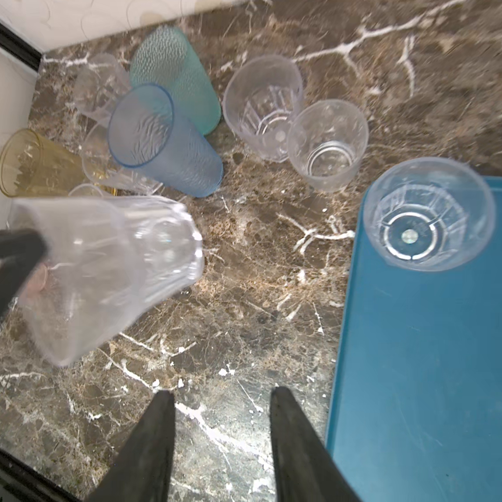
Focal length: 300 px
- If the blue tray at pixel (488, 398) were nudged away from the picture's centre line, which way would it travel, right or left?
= right
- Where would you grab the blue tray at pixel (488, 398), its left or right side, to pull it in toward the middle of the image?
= left
